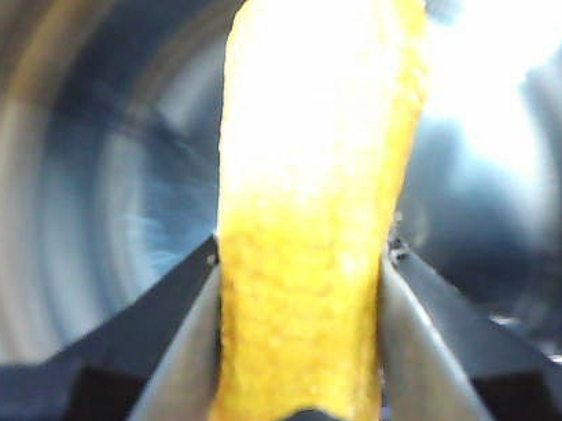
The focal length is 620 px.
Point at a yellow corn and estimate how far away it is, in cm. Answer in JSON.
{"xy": [311, 216], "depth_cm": 10.7}
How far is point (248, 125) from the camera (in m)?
0.111
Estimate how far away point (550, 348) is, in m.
0.209
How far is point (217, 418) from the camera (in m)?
0.112
